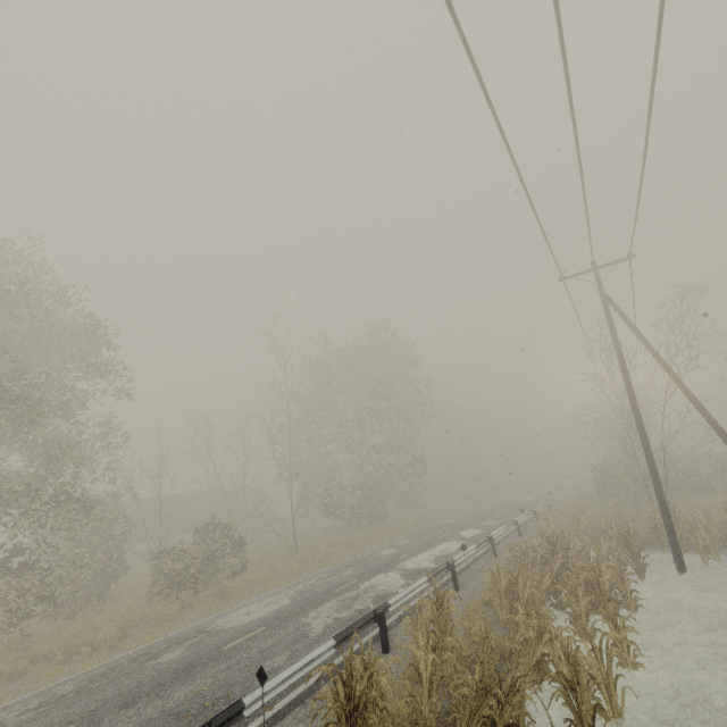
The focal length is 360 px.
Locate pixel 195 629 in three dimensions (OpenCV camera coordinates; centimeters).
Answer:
(-579, 921, 1256)

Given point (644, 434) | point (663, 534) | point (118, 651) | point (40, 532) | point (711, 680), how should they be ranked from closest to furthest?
1. point (711, 680)
2. point (118, 651)
3. point (644, 434)
4. point (663, 534)
5. point (40, 532)

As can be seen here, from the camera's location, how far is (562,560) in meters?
12.6

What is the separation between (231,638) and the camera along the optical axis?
11.1 m

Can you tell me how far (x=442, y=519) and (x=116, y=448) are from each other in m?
25.1

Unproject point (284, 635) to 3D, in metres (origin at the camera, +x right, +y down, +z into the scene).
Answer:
(-2.35, 8.10, 10.83)

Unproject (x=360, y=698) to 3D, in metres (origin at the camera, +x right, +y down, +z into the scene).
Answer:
(-0.04, 4.52, 4.91)

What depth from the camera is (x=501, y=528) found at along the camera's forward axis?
782 inches

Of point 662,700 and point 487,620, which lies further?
point 487,620

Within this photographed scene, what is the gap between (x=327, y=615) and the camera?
39.5 feet

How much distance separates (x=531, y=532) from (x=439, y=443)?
30.8 meters

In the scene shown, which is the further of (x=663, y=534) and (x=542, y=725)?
(x=663, y=534)

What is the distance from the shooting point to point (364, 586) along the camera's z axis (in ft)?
48.1

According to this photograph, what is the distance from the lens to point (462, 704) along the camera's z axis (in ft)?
22.1

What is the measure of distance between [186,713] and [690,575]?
16.1m

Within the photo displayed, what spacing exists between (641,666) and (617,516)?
495 inches

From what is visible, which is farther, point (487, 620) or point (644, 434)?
point (644, 434)

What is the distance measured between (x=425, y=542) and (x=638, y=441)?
12976mm

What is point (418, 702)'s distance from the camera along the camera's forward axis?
21.2ft

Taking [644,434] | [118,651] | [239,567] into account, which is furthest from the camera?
[239,567]

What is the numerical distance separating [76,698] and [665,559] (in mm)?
20082

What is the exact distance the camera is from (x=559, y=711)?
7.29 meters
